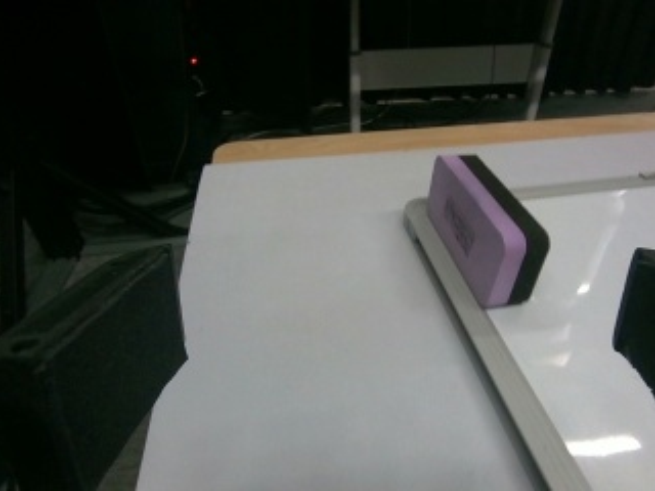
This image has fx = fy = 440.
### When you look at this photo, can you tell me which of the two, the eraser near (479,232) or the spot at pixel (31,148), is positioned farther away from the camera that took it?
The spot at pixel (31,148)

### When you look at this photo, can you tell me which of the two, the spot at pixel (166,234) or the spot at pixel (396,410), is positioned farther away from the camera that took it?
The spot at pixel (166,234)

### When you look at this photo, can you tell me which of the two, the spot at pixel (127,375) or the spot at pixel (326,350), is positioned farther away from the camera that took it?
The spot at pixel (326,350)

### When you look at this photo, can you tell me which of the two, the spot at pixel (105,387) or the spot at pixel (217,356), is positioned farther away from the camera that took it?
The spot at pixel (217,356)

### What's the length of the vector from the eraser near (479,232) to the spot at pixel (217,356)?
163 mm

